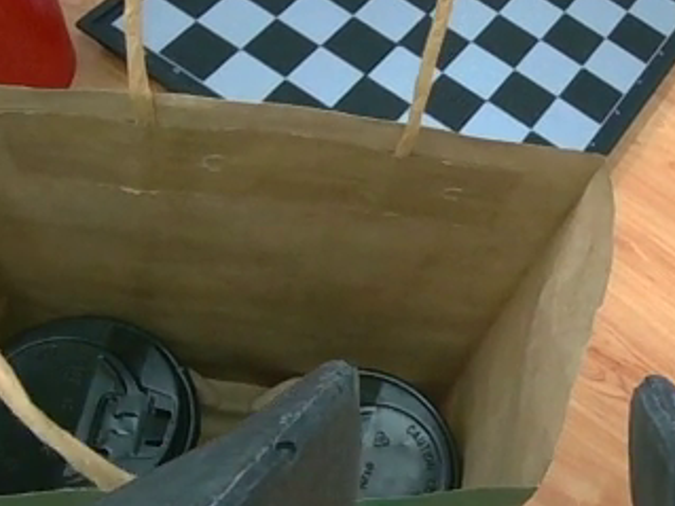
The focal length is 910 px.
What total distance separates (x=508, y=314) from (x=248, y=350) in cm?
13.4

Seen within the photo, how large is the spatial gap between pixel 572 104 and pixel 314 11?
18.4 cm

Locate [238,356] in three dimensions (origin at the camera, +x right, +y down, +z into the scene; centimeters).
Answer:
(-4.3, 4.8, 43.7)

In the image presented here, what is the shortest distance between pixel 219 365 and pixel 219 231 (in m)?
0.123

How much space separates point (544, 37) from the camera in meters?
0.630

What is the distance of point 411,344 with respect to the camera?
398 mm

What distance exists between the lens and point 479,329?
37.6 cm

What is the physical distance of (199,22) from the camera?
616 mm

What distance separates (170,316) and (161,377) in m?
0.028

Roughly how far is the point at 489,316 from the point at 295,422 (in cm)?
25.7

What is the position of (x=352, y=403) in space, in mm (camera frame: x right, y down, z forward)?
(3, 23, 144)

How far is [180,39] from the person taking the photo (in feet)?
1.997

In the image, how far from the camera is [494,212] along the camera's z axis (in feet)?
0.997

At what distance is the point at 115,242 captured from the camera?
35.6cm

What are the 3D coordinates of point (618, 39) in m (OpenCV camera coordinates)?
(0.203, -0.155, 0.634)

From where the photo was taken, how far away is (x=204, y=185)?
12.56 inches

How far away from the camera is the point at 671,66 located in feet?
2.051

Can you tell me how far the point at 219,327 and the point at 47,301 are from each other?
0.222 feet
